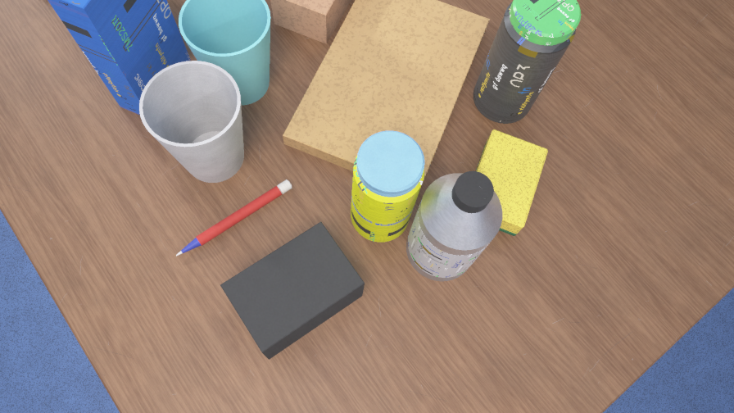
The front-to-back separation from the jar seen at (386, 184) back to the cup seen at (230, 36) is 15.5 cm.
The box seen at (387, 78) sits 61.6 cm from the camera.
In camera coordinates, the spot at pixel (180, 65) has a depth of 50.9 cm.
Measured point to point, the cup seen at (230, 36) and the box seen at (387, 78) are 17.5 cm apart.
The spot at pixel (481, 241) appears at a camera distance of 45.7 cm.
